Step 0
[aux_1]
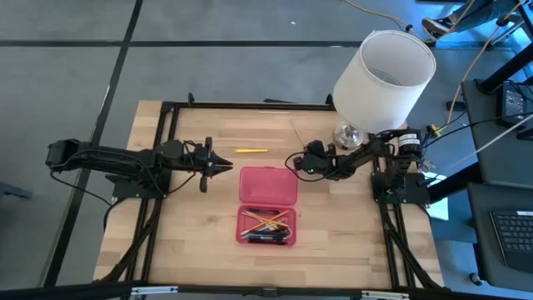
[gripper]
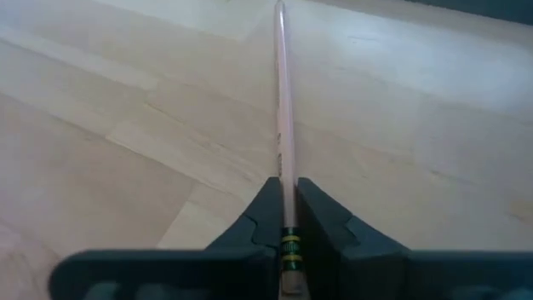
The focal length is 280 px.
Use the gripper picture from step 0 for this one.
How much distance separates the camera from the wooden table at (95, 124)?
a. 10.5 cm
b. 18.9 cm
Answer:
a. 10.5 cm
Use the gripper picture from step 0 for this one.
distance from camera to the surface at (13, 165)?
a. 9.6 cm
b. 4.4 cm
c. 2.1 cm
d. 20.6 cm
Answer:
a. 9.6 cm
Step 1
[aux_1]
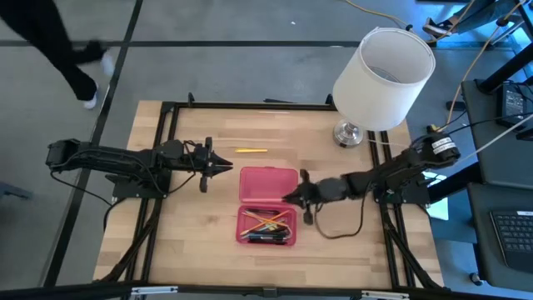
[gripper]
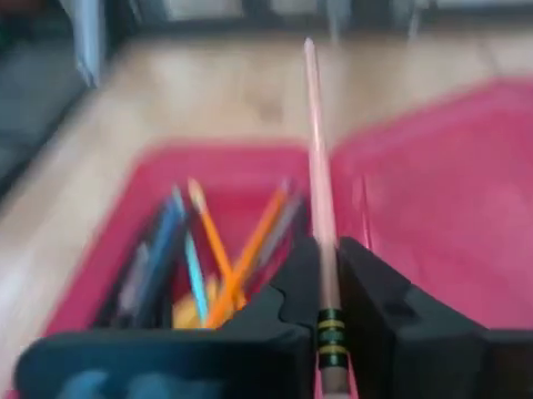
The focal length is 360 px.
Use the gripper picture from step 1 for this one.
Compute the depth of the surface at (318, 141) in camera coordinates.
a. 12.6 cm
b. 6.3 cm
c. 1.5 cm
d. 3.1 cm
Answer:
a. 12.6 cm
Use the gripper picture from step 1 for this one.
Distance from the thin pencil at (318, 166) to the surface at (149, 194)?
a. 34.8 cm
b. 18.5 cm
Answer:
b. 18.5 cm
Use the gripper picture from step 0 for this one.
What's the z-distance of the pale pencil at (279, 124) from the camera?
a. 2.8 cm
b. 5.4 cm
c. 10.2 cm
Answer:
c. 10.2 cm
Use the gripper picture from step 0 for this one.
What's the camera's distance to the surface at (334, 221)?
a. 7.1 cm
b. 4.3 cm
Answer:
a. 7.1 cm
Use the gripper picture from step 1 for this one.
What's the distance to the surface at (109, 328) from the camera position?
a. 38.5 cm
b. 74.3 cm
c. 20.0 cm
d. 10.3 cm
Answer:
c. 20.0 cm
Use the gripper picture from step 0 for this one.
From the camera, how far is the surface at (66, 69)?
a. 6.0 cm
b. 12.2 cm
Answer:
b. 12.2 cm
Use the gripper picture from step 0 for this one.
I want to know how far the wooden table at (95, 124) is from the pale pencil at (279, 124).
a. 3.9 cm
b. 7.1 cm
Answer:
b. 7.1 cm
